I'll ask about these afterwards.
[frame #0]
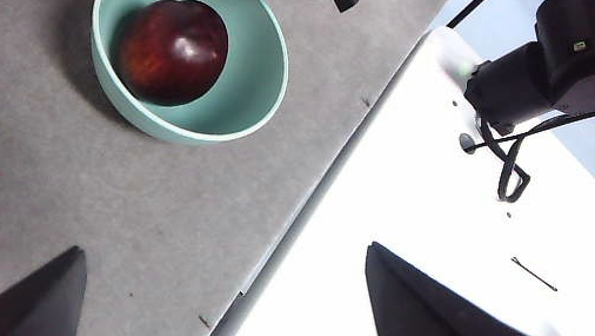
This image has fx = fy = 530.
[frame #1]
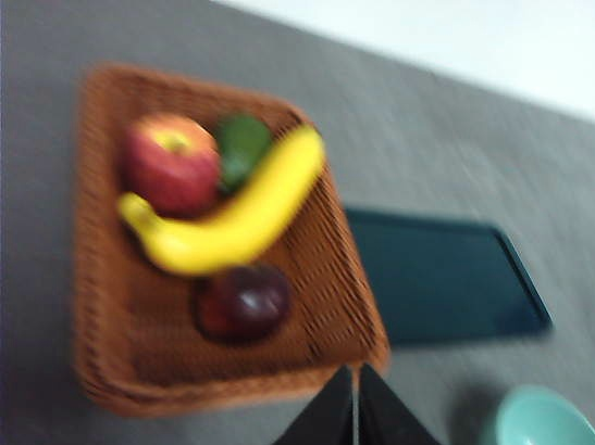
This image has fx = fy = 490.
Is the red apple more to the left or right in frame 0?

left

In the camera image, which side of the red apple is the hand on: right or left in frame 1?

right

